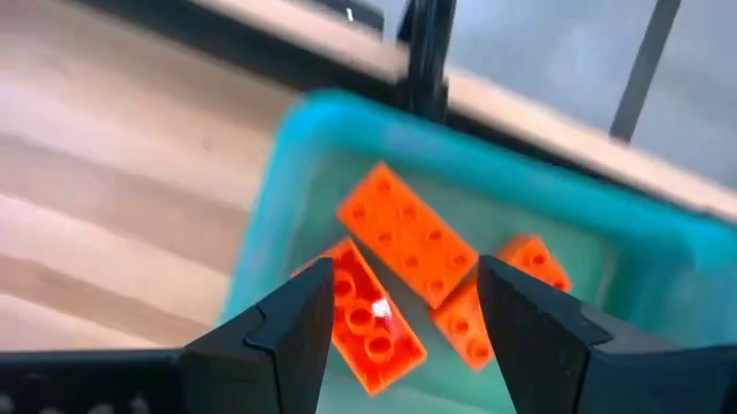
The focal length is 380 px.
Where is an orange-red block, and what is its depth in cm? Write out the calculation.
Pixel: (385, 214)
Endpoints: (357, 187), (458, 284)
Size in the image = sqrt((458 - 357)^2 + (284 - 187)^2) = 140 px
True size ≈ 6.5 cm
Depth = focal length * true size / size in the image = 380 * 6.5 / 140 = 17.6 cm
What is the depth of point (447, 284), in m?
0.172
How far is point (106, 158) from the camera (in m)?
0.184
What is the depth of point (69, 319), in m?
0.183
